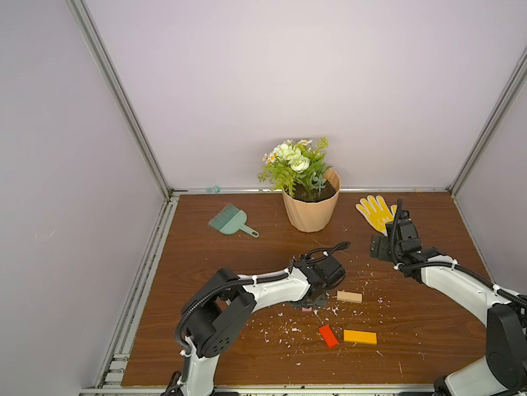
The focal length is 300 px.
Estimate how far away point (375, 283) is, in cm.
97.2
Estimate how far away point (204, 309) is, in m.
0.52
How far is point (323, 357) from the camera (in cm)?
82.8
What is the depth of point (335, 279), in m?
0.76
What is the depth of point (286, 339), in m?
0.86
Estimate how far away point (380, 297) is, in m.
0.94
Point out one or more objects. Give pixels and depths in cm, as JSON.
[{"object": "red block", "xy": [328, 335], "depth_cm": 86.1}, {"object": "right natural wooden block", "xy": [352, 296], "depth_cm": 93.2}, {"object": "artificial green white plant", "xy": [303, 172], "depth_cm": 87.6}, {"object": "yellow block", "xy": [358, 336], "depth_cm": 85.7}]
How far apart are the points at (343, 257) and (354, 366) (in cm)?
34.9
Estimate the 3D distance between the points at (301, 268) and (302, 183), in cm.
36.7
